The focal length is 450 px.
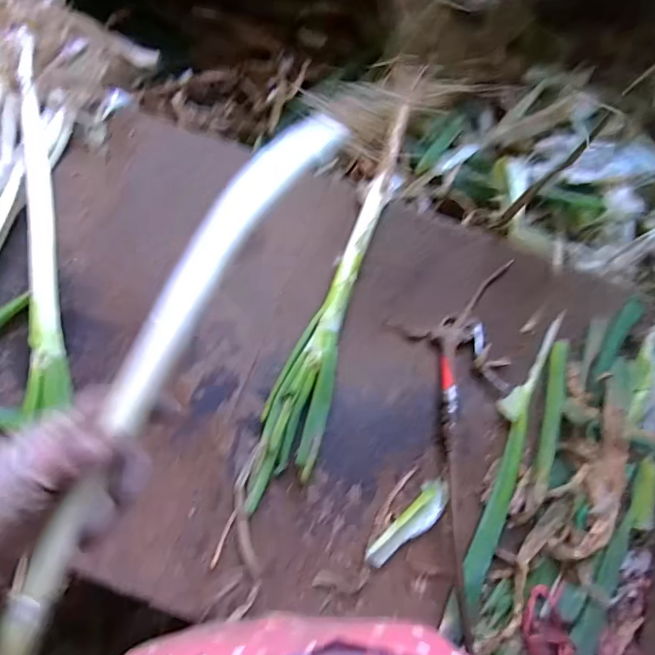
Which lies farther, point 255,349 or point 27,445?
point 255,349

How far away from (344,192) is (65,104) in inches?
15.87

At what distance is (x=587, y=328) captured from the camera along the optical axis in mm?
608

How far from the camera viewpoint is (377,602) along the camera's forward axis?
507mm

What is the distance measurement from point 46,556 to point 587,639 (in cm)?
55.2

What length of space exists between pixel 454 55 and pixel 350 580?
842 millimetres

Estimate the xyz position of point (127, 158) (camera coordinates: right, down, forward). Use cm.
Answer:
(-28.0, -23.6, 63.1)

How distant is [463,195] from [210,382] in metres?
0.512

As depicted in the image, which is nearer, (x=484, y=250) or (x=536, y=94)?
(x=484, y=250)

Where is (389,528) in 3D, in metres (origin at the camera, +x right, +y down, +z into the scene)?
(0.072, 0.234, 0.527)

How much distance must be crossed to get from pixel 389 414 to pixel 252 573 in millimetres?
244

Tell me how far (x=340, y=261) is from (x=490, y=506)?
0.358 m

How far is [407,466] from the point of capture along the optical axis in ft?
1.857

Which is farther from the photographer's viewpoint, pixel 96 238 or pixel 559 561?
pixel 96 238

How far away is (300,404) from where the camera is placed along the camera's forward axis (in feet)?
1.806

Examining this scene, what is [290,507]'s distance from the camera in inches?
21.18

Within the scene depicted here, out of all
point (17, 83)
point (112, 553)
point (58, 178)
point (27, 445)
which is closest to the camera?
point (27, 445)

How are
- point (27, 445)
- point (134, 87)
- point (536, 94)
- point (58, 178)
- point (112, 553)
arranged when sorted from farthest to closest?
point (134, 87)
point (536, 94)
point (58, 178)
point (112, 553)
point (27, 445)

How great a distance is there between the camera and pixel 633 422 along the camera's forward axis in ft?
1.876

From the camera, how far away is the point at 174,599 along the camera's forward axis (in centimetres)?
49.4

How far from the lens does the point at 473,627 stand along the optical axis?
1.642 ft

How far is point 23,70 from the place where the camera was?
22.56 inches

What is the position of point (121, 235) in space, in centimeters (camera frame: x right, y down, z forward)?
(-28.6, -12.7, 62.8)
